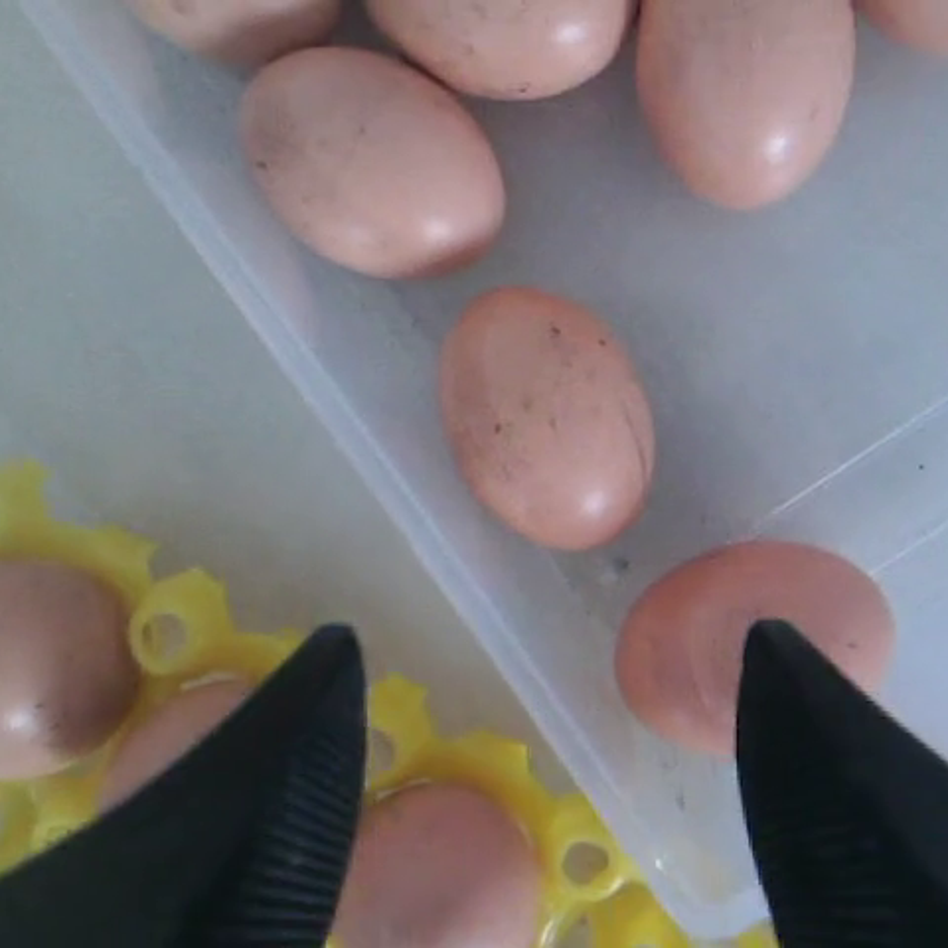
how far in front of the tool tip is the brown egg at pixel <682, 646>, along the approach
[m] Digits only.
0.067
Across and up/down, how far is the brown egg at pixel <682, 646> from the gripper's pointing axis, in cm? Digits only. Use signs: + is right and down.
+2.6, +3.7
